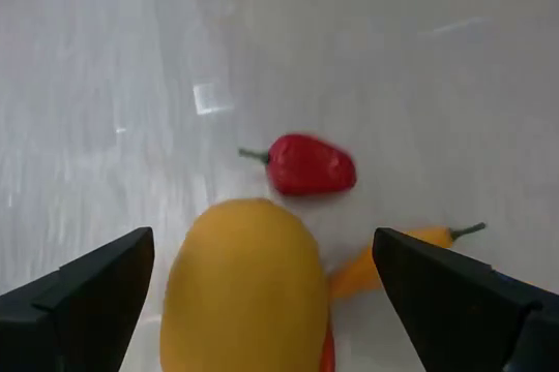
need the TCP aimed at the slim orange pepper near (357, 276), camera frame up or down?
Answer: down
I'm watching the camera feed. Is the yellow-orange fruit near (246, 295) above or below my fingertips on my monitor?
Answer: below
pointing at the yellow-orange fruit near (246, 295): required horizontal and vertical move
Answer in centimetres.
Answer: left by 0.7 centimeters, then down by 0.5 centimeters
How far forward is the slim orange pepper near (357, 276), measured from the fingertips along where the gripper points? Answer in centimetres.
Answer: 1.6 centimeters
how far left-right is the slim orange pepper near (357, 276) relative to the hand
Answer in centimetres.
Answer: right by 3.7 centimeters
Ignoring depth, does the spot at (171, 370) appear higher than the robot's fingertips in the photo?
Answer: no
